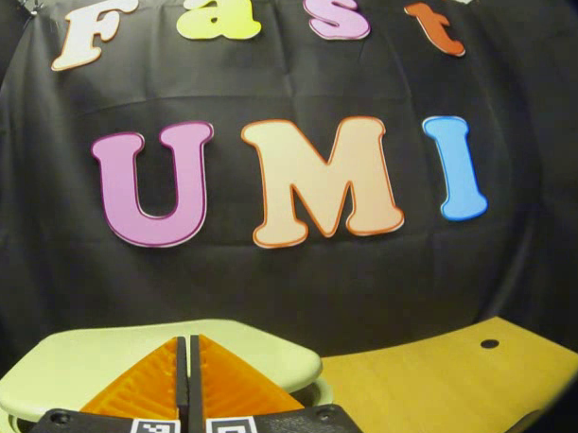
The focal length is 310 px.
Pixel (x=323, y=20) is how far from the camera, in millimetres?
679 millimetres
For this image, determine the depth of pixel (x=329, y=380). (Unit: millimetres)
551 millimetres
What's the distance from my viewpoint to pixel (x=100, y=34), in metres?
0.58 metres
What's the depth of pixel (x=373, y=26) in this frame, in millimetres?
685 millimetres
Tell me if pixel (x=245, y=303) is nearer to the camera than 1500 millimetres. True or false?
True
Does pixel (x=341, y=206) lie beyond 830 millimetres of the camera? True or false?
False
